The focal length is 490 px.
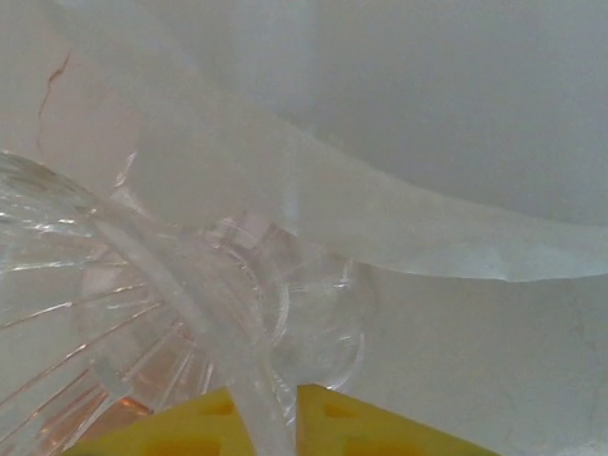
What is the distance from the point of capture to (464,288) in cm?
13.1

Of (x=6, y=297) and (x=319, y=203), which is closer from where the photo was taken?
(x=319, y=203)

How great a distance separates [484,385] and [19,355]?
164 mm

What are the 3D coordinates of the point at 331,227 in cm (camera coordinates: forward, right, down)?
(14.2, 0.8, 0.0)

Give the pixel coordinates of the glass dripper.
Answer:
[171, 288]

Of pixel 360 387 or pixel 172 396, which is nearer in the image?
pixel 360 387

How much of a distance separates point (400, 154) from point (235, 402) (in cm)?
7.8

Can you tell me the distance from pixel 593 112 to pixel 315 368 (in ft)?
0.324

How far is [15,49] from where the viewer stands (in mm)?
170

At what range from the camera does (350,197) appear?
0.138m

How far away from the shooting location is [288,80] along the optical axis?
0.136 m

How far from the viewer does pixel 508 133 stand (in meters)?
0.119

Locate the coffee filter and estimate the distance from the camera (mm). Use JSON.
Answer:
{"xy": [403, 219], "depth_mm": 134}

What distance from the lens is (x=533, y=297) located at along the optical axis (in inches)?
4.94

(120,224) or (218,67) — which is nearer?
(218,67)

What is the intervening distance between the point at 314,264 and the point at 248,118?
47mm

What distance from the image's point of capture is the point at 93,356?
17.6 cm

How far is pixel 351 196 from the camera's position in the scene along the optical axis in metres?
0.138

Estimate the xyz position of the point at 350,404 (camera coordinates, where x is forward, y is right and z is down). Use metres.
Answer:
(0.081, 0.008, 0.029)
